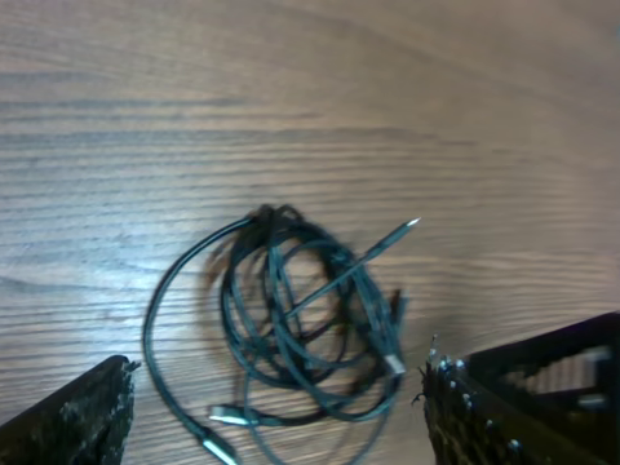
How much depth separates the point at (514, 322) from the point at (593, 216)? -> about 12.8 centimetres
I need to know: is the point at (116, 168) nearer the camera than the point at (494, 107) is? (Y/N) -> Y
Estimate the distance between the camera and the point at (332, 283). -> about 30.1 centimetres
Camera distance of the point at (386, 244)? -> about 34.5 centimetres
If I'm looking through this camera, how far away is the point at (361, 296)? -> about 31.4 centimetres
